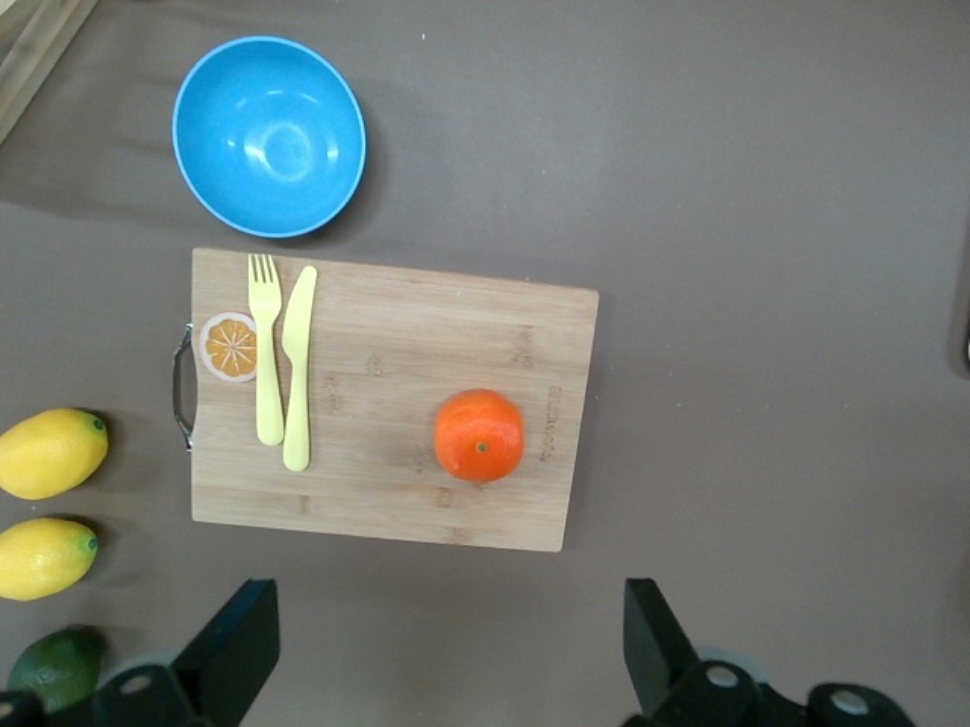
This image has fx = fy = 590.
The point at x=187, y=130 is 4.8 cm above the table.
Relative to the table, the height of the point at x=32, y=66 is 2.2 cm.
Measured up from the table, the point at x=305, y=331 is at 1.6 cm.
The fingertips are 34.8 cm off the table.
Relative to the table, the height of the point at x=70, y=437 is 4.1 cm.
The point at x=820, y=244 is 0.0 cm above the table.
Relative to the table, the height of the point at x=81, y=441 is 3.8 cm.
